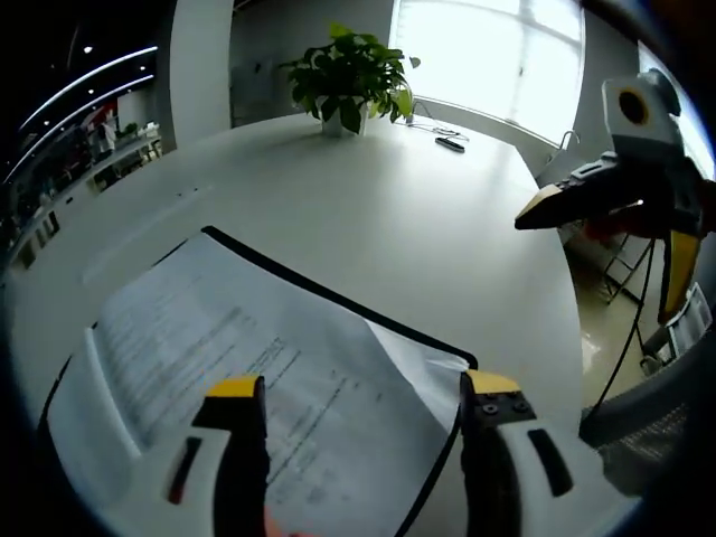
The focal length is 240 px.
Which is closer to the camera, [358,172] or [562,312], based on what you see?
[562,312]

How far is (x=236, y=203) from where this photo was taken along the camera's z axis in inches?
11.36

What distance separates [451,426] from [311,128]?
86.4 cm

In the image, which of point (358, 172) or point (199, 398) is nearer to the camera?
point (199, 398)

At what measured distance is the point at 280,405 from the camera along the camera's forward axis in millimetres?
112

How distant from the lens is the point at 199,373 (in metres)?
0.115

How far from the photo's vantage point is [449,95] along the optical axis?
1584 millimetres

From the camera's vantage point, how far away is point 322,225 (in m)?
0.259

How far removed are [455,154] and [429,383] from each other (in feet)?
2.111

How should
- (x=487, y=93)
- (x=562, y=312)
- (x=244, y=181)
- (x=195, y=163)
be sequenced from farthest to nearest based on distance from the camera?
1. (x=487, y=93)
2. (x=195, y=163)
3. (x=244, y=181)
4. (x=562, y=312)

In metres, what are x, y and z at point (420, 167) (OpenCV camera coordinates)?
(0.119, -0.206, 0.443)

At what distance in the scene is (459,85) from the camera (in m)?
1.478

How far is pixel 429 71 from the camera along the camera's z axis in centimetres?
150.5

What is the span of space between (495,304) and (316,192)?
266mm

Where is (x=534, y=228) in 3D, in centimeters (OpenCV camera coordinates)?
(12.5, -2.8, 13.6)

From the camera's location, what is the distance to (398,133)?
28.09 inches

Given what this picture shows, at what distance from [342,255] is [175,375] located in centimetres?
17.8

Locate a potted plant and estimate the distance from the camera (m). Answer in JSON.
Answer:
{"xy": [349, 73], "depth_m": 0.443}
